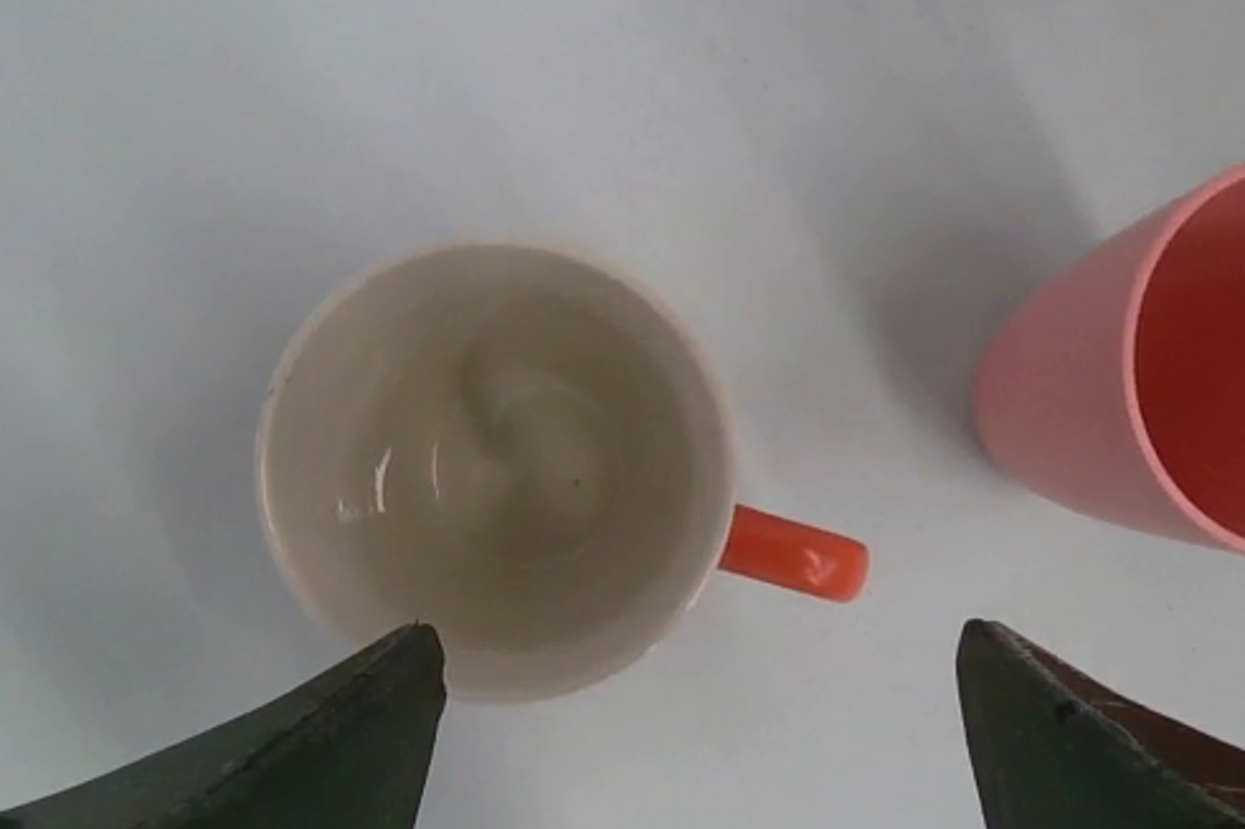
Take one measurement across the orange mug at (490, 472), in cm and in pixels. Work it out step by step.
Physical size ≈ 8.2 cm
Endpoints: (271, 545), (719, 398)
Size in pixels = √((719 - 271)² + (545 - 398)²) = 472 px
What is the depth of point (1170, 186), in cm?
29.0
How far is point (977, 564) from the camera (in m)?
0.29
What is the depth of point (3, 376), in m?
0.25
